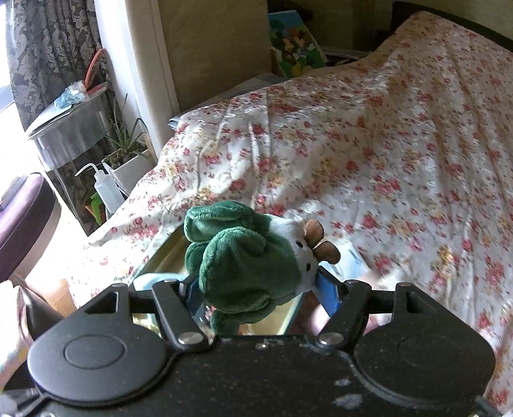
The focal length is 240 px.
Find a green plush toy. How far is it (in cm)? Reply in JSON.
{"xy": [252, 261], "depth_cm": 10.1}
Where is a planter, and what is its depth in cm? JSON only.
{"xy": [127, 175], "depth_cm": 54.9}
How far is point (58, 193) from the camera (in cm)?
72.5
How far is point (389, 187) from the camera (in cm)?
37.2
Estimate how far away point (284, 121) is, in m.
0.394
